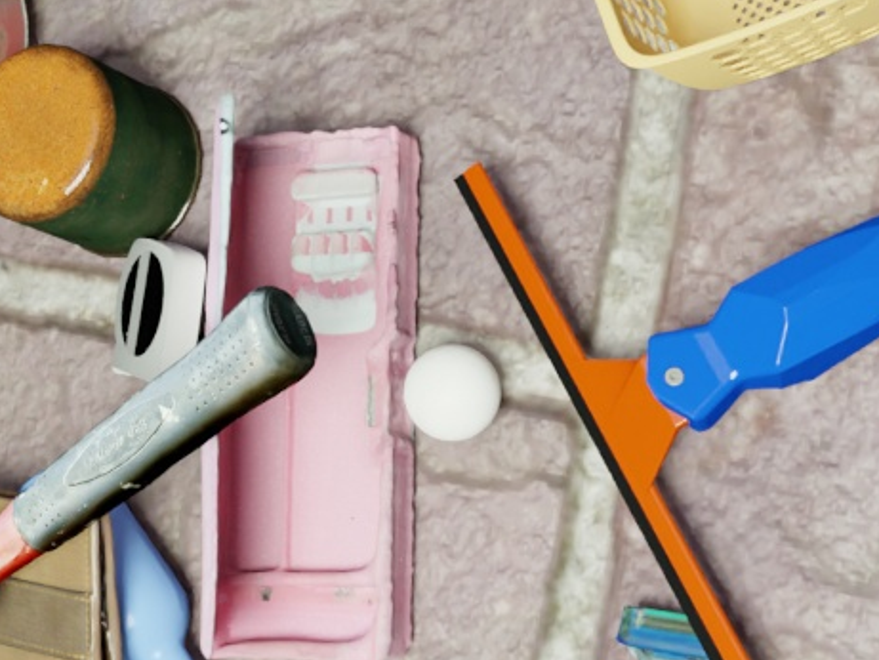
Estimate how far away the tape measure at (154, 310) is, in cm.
79.4
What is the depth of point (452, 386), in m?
0.71
